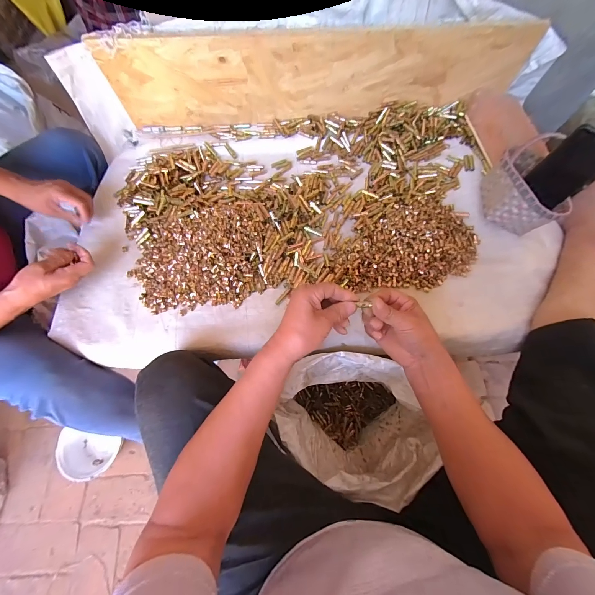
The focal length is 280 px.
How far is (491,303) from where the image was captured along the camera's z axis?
0.509m

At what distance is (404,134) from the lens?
67.9cm

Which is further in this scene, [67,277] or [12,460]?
[12,460]

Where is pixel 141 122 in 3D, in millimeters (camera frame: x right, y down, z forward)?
(-387, -433, 689)

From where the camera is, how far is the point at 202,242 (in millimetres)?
539

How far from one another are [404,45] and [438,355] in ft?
2.009

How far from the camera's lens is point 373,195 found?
62.0 cm

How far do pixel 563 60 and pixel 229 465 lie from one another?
3.379 feet

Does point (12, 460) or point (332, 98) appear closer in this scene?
point (332, 98)

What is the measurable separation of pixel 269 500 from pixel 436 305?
0.426 metres

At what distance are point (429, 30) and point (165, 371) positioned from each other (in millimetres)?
779

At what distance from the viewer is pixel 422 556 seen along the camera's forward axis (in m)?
0.304

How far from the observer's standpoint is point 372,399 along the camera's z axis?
821mm

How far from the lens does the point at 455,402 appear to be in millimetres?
376

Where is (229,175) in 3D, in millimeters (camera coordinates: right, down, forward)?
(-161, -289, 662)

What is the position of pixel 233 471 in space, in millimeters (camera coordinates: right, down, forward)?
(-72, 195, 312)

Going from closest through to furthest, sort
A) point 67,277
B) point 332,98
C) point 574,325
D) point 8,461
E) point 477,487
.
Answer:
1. point 477,487
2. point 574,325
3. point 67,277
4. point 332,98
5. point 8,461

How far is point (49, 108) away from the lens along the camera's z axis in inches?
31.97

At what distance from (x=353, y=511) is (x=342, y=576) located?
0.194 meters

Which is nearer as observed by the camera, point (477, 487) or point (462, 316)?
point (477, 487)

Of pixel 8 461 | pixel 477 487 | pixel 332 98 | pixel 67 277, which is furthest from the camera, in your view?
pixel 8 461

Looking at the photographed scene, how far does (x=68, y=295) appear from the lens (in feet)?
1.776

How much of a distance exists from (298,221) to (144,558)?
1.810ft
